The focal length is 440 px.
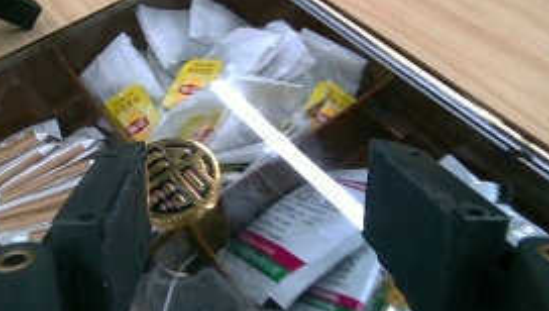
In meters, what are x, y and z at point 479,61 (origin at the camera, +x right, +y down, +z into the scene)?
(0.131, -0.061, 0.299)

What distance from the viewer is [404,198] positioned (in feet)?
0.295

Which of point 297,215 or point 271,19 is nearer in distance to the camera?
point 297,215

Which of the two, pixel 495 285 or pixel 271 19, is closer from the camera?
pixel 495 285

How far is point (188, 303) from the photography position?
5.81 inches

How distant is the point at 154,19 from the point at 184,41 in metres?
0.022

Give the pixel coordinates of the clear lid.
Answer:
(279, 142)

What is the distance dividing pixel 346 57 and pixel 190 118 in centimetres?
8.7

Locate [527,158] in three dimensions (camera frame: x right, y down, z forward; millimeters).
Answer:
(99, 1, 186)

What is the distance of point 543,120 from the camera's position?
0.273 metres

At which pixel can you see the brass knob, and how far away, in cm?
(180, 182), 13.8 cm

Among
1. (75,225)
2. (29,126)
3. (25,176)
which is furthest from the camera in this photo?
(29,126)

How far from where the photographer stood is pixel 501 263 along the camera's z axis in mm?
77

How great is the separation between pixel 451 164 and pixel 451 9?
0.162 m

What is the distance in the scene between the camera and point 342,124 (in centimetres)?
20.7

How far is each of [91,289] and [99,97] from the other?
0.579 feet

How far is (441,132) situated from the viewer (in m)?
0.213

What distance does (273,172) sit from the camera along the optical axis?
0.189 meters

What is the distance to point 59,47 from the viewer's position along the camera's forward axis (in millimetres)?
215
